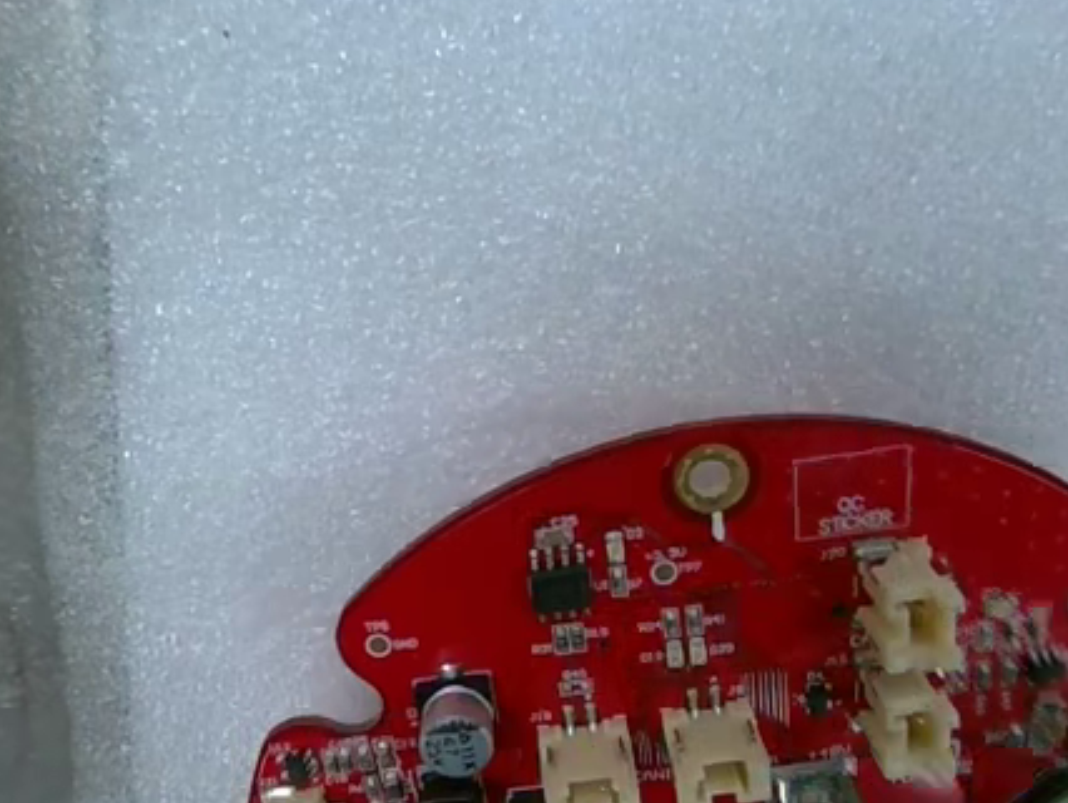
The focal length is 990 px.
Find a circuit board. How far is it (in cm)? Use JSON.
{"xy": [836, 683], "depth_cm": 9.4}
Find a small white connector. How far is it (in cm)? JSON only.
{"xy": [730, 751], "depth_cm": 9.3}
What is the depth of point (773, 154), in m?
0.087
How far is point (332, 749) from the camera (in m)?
0.099
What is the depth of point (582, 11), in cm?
8.3
